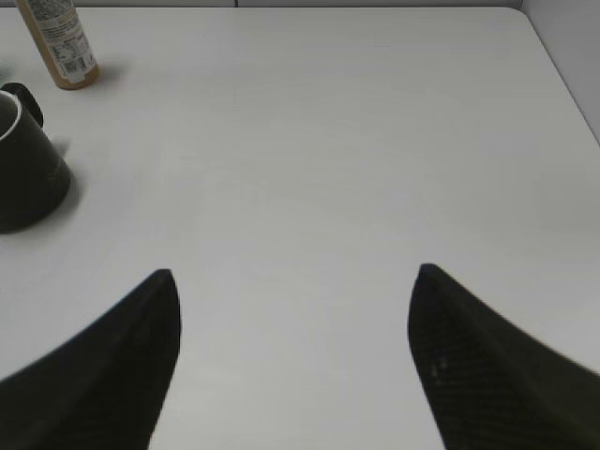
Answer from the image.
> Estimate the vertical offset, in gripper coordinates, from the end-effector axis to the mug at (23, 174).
5.4 centimeters down
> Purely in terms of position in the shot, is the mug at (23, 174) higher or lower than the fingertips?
higher
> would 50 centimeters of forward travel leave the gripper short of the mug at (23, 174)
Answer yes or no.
no
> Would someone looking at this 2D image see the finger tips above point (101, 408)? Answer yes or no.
yes
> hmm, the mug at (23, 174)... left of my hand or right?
left
